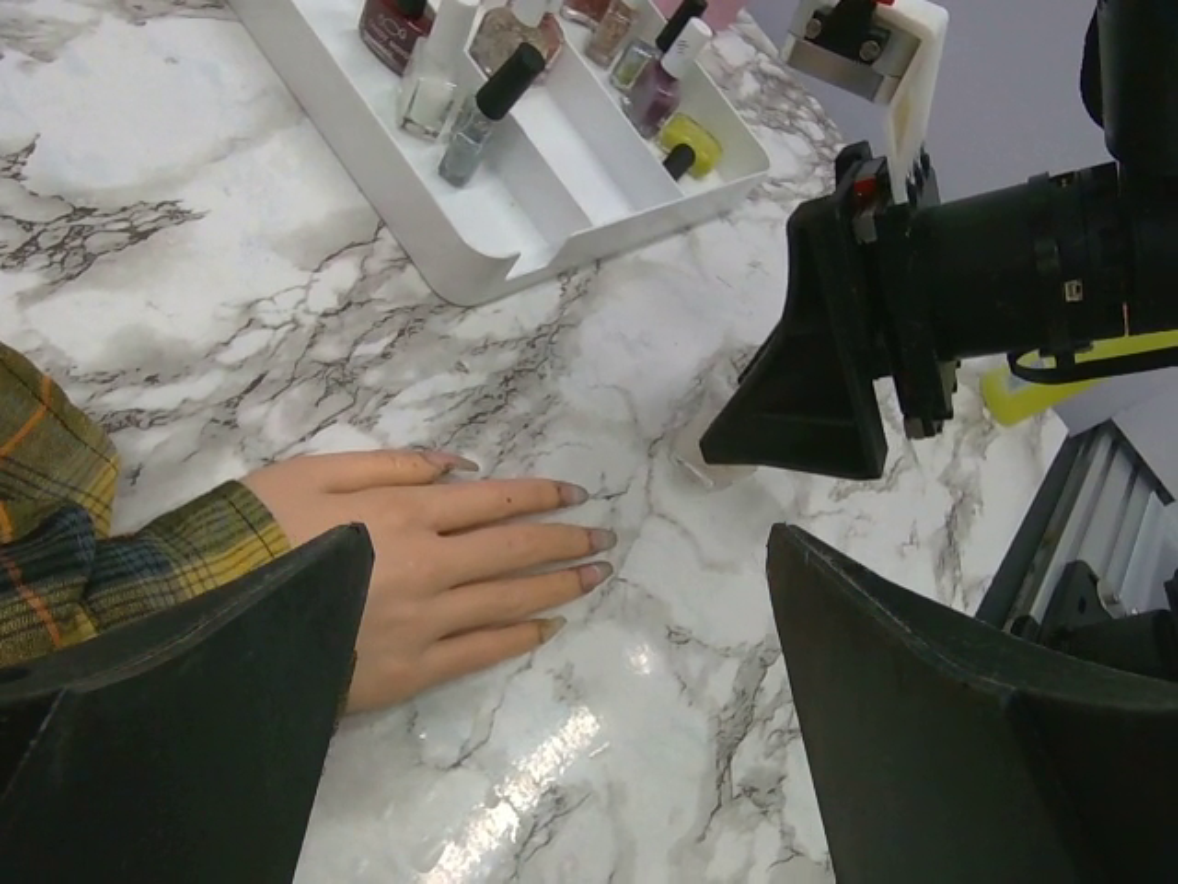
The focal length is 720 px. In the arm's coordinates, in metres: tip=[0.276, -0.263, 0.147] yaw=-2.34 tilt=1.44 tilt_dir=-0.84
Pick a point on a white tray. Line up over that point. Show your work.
White tray: pixel (508, 216)
Where the gripper would land: (408, 662)
Error right in the picture ≈ 0.024 m
Error up in the picture ≈ 0.234 m
Picture right, in the arm's axes = (cos(yaw), sin(yaw)) = (cos(-2.34), sin(-2.34)) = (-0.696, -0.718)
Picture up, in the arm's axes = (-sin(yaw), cos(yaw)) = (0.718, -0.696)
Move = error right · picture right + error up · picture up = 0.024 · (-0.696, -0.718) + 0.234 · (0.718, -0.696) = (0.151, -0.180) m
Goal = tip + move = (0.276, -0.263) + (0.151, -0.180) = (0.427, -0.443) m
Distance to move = √(0.151² + (-0.180)²) = 0.235 m
Lined up before moving (within 0.02 m)? 0.235 ≥ 0.02, so no
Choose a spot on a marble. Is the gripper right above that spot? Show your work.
Marble: pixel (207, 280)
Where the gripper would land: (408, 662)
Error right in the picture ≈ -0.093 m
Error up in the picture ≈ 0.136 m
Picture right, in the arm's axes = (cos(yaw), sin(yaw)) = (cos(-2.34), sin(-2.34)) = (-0.696, -0.718)
Picture up, in the arm's axes = (-sin(yaw), cos(yaw)) = (0.718, -0.696)
Move = error right · picture right + error up · picture up = -0.093 · (-0.696, -0.718) + 0.136 · (0.718, -0.696) = (0.162, -0.028) m
Goal = tip + move = (0.276, -0.263) + (0.162, -0.028) = (0.438, -0.291) m
Distance to move = √(0.162² + (-0.028)²) = 0.164 m
Lined up (within 0.02 m)? 0.164 ≥ 0.02, so no
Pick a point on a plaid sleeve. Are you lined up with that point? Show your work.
Plaid sleeve: pixel (76, 581)
Where the gripper would land: (408, 662)
Error right in the picture ≈ -0.090 m
Error up in the picture ≈ 0.001 m
Picture right, in the arm's axes = (cos(yaw), sin(yaw)) = (cos(-2.34), sin(-2.34)) = (-0.696, -0.718)
Picture up, in the arm's axes = (-sin(yaw), cos(yaw)) = (0.718, -0.696)
Move = error right · picture right + error up · picture up = -0.090 · (-0.696, -0.718) + 0.001 · (0.718, -0.696) = (0.063, 0.064) m
Goal = tip + move = (0.276, -0.263) + (0.063, 0.064) = (0.339, -0.199) m
Distance to move = √(0.063² + 0.064²) = 0.090 m
Lined up (within 0.02 m)? 0.090 ≥ 0.02, so no
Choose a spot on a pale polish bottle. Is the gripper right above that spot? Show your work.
Pale polish bottle: pixel (427, 100)
Where the gripper would land: (408, 662)
Error right in the picture ≈ -0.031 m, ignoring height (the point only appears right of the landing spot because of the viewpoint)
Error up in the picture ≈ 0.258 m
Picture right, in the arm's axes = (cos(yaw), sin(yaw)) = (cos(-2.34), sin(-2.34)) = (-0.696, -0.718)
Picture up, in the arm's axes = (-sin(yaw), cos(yaw)) = (0.718, -0.696)
Move = error right · picture right + error up · picture up = -0.031 · (-0.696, -0.718) + 0.258 · (0.718, -0.696) = (0.207, -0.157) m
Goal = tip + move = (0.276, -0.263) + (0.207, -0.157) = (0.483, -0.420) m
Distance to move = √(0.207² + (-0.157)²) = 0.260 m
Lined up (within 0.02 m)? 0.260 ≥ 0.02, so no
